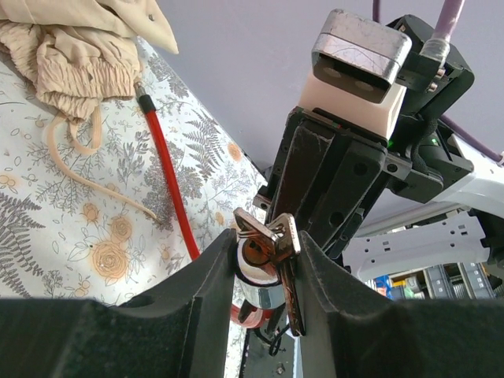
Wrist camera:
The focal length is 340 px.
(1) Relative to the gripper, how far over to the left or right is the beige garment at (78, 62)?
Solution: 0.213 m to the left
(2) Would the beige garment at (78, 62) remain out ahead of the end effector after it moves 0.2 m forward? Return a boolean.
Solution: True
